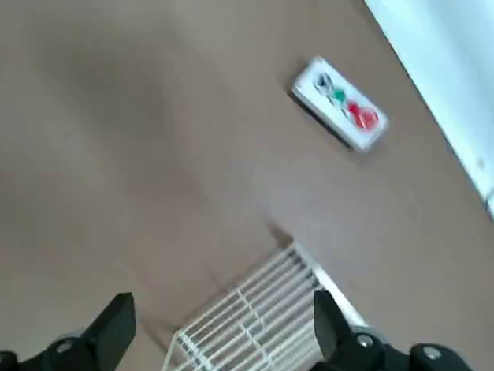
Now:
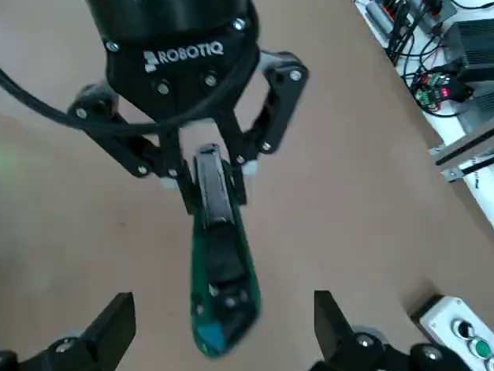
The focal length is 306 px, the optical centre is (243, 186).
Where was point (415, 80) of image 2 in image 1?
out of view
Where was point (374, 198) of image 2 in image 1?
out of view
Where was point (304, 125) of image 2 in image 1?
out of view
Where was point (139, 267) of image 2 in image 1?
[14, 95]
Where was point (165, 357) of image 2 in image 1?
[67, 172]
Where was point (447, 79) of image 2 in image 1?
out of view
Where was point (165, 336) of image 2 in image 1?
[61, 154]
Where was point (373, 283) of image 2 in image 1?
[250, 67]
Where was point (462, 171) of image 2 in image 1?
out of view
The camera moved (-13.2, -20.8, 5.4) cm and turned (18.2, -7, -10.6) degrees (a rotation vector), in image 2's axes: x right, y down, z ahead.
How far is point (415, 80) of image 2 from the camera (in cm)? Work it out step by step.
Match in image 1: out of view, so can't triangulate
Estimated depth ~ 70.0 cm
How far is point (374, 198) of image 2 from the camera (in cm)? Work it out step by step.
Match in image 1: out of view, so can't triangulate
Estimated depth ~ 62.2 cm
